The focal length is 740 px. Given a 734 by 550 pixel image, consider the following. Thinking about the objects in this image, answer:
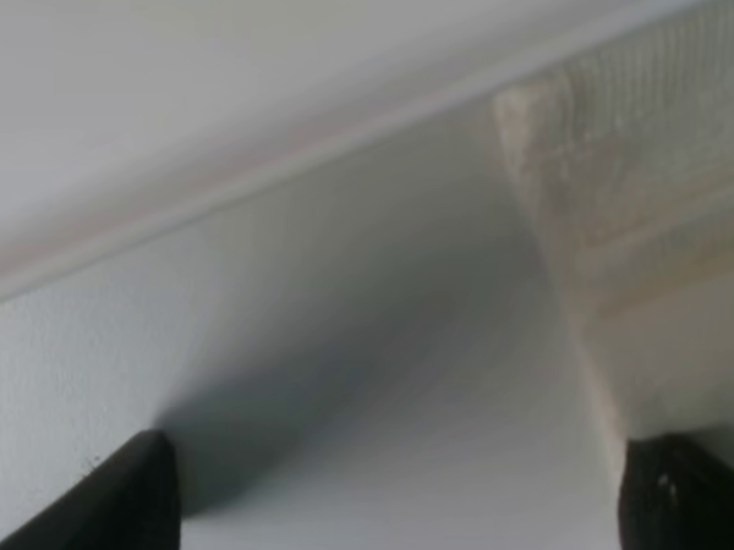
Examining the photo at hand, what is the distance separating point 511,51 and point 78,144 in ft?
0.19

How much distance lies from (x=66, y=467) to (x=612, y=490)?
0.273 ft

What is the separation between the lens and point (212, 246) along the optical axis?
0.10m

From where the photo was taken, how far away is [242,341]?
108mm

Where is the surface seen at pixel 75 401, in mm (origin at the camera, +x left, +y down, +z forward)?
(42, 18, 109)

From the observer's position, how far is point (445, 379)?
0.363 feet

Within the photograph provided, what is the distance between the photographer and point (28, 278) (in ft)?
0.34

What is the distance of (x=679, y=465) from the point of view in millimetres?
92

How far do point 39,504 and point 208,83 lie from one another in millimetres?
69

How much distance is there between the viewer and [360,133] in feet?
0.32

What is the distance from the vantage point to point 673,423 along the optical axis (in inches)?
4.34

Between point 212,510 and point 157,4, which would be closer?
point 157,4

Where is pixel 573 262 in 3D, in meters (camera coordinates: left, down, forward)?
(-0.029, -0.002, 0.105)

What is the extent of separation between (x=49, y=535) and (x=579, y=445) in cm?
7.5

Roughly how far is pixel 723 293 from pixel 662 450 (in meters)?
0.03

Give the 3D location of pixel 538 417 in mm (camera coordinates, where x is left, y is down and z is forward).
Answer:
(-26, 21, 113)

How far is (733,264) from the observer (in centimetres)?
10.6

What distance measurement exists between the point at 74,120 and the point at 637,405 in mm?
87

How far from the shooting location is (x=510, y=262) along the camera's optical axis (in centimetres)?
10.6
